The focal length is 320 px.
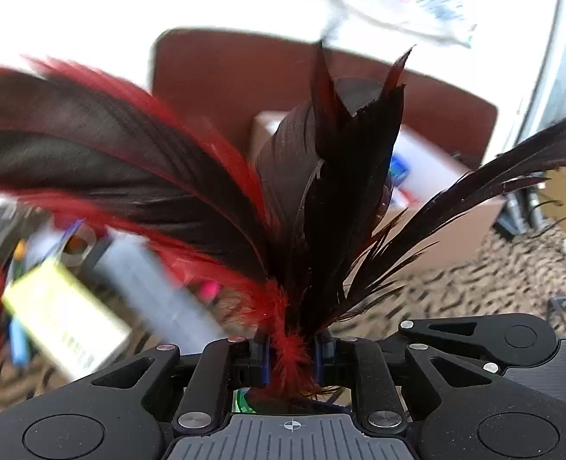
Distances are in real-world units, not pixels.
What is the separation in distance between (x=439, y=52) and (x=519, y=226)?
44.4 centimetres

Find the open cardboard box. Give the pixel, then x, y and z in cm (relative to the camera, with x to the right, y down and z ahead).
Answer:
(462, 231), at (25.4, 0.0, 40.9)

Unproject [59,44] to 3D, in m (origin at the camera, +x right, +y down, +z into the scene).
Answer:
(-0.284, -0.241, 0.288)

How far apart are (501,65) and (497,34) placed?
11.6 cm

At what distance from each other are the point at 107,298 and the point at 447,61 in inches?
31.69

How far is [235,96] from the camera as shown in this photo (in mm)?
443

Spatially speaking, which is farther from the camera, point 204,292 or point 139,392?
point 204,292

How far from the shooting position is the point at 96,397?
0.195 feet

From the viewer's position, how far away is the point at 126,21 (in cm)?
31.9

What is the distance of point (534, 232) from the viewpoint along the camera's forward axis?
62.8 cm

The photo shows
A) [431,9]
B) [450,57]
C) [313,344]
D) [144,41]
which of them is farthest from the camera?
[450,57]

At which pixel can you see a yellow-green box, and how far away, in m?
(61, 314), 0.223 m

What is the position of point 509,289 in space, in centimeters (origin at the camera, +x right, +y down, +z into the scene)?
(35.8, 8.9, 41.5)

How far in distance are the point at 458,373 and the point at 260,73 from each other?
18.19 inches

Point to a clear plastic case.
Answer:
(156, 292)

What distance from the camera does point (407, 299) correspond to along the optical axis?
36.3 centimetres

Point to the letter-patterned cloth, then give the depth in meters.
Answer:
(493, 279), 0.430 meters

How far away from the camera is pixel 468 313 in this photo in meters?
0.358

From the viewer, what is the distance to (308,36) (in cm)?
44.6

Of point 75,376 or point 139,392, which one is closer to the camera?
point 139,392

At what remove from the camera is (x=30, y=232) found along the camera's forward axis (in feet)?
0.952
